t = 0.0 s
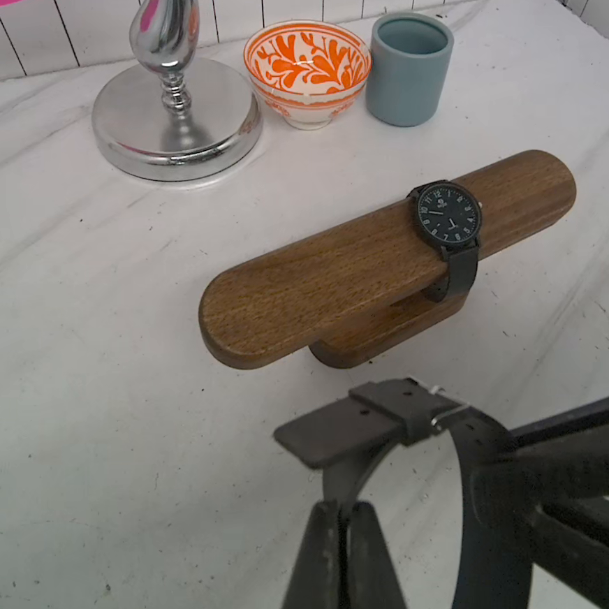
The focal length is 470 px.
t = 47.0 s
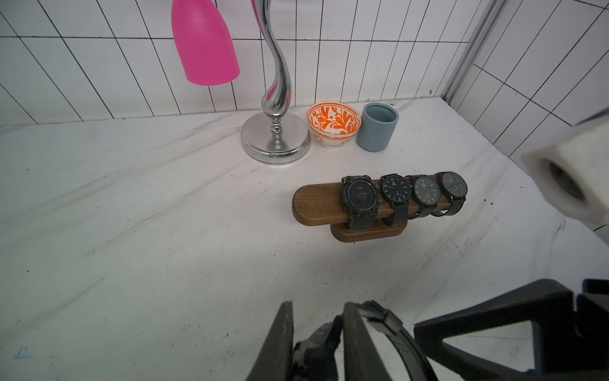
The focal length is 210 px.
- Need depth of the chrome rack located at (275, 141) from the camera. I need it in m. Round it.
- 0.42 metres
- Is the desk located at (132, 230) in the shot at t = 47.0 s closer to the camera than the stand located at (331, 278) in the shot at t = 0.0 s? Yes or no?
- No
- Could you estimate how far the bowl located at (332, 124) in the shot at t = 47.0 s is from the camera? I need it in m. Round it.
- 0.48 metres
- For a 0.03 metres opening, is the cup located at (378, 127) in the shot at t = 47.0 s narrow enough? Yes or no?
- No
